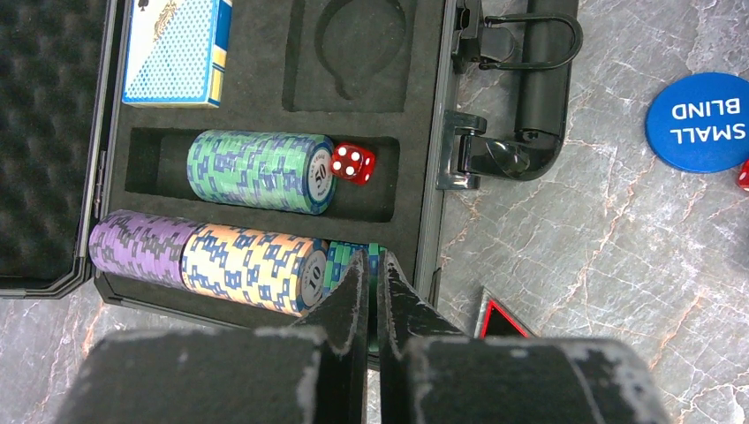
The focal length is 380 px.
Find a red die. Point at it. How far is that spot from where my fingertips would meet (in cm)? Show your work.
Where the fingertips would meet: at (375, 261), depth ≈ 14.9 cm
Red die: at (351, 165), depth ≈ 19.0 cm
Forward = object depth − fingertip depth = 19.0 − 14.9 = 4.1 cm
Right of the fingertips ≈ -1.2 cm
Down from the fingertips ≈ -4.2 cm
Distance = √(forward² + right² + down²) = √(4.1² + (-1.2)² + (-4.2)²) = 6.0 cm
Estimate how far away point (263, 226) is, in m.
0.199
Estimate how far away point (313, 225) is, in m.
0.190
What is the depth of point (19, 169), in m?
0.237
